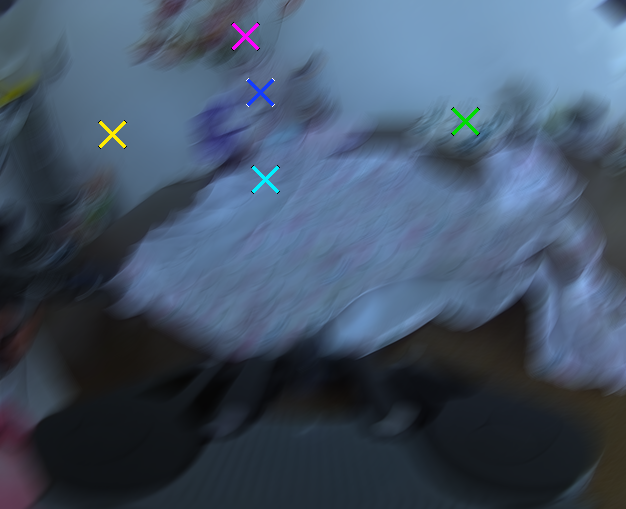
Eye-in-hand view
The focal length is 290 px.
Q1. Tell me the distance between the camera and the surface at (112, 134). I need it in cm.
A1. 118.2 cm

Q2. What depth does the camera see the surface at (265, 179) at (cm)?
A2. 44.4 cm

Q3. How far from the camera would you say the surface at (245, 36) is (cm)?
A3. 54.7 cm

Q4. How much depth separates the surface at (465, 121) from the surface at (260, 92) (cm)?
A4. 24.1 cm

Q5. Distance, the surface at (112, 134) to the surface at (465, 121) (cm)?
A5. 161.6 cm

